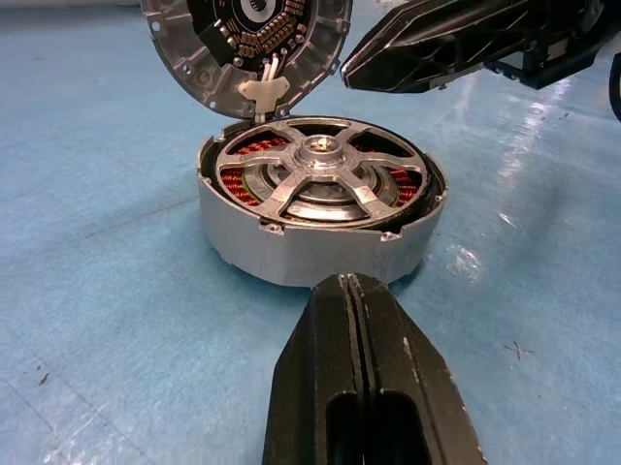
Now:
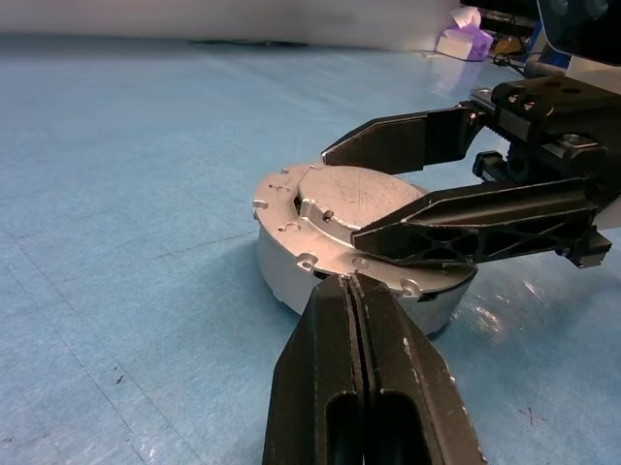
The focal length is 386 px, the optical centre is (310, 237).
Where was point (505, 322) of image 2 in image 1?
[482, 256]
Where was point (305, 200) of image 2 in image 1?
moved
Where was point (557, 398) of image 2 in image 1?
[543, 328]
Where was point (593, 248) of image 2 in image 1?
moved
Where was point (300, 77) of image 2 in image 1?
hidden
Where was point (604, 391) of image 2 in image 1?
[589, 314]
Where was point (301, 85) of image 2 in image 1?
hidden
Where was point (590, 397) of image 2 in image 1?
[577, 322]
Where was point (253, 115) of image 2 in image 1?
hidden
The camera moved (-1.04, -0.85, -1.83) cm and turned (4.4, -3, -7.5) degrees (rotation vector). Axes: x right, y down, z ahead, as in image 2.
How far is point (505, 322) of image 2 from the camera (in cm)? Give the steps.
Match in image 1: (482, 256)
Lens distortion: small
With the camera's turn undone = (482, 256) rotated by (-4.4, 3, 7.5) degrees = (502, 311)
Parallax in y = 311 − 322 = -11 px
Pixels from centre = 311 − 237 = 74 px
Depth = (focal length × move down − pixels from centre × move ahead) / parallax = (386 × (-0.85) − 74 × (-1.83)) / (-11) = (-328.1 − (-135.42)) / (-11) = -192.68 / (-11) = 17.5 cm
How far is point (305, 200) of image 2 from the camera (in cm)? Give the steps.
Match in image 1: it moved, so can't triangulate
Estimated depth ≈ 14.5 cm
